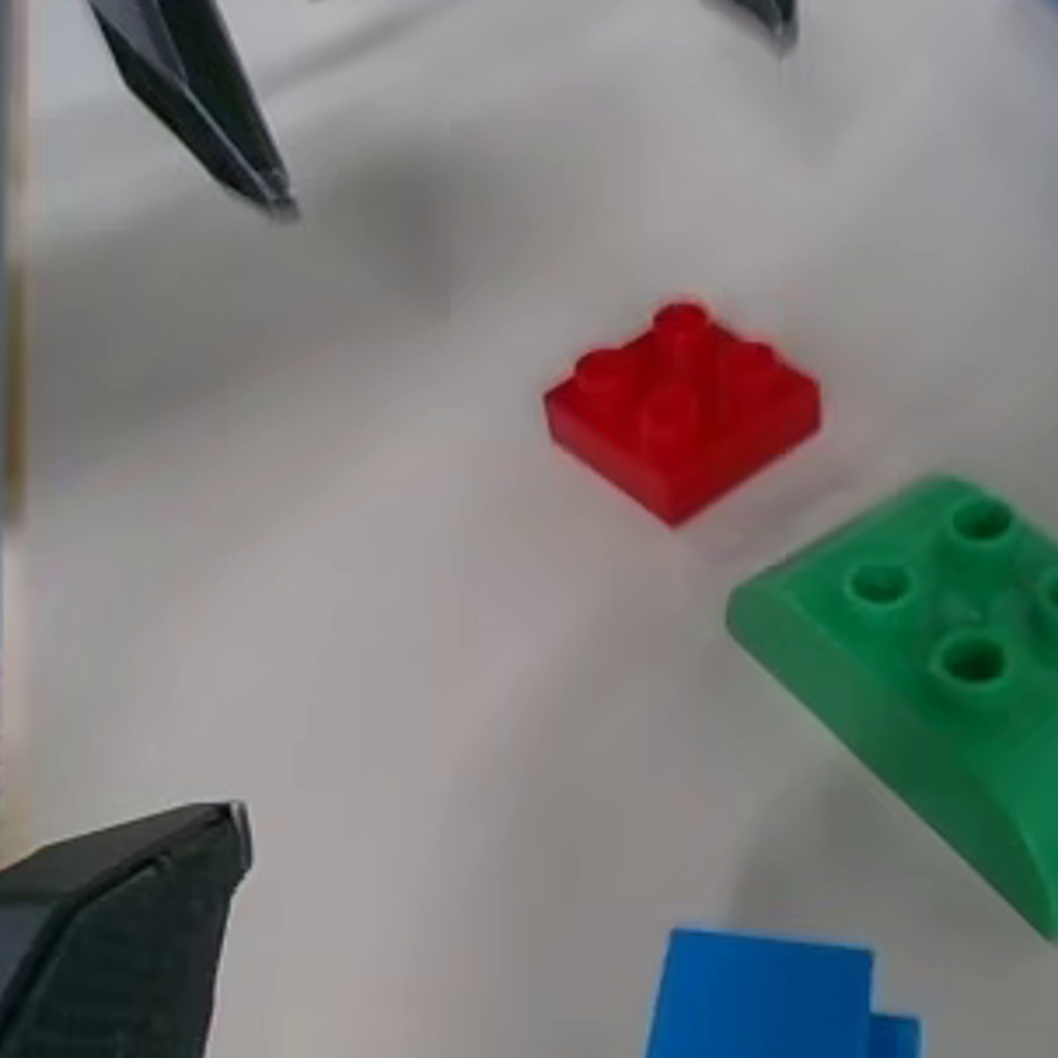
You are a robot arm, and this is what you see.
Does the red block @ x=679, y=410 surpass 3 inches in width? No
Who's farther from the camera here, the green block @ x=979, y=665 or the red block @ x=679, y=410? The red block
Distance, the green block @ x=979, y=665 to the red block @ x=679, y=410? 2.8 inches
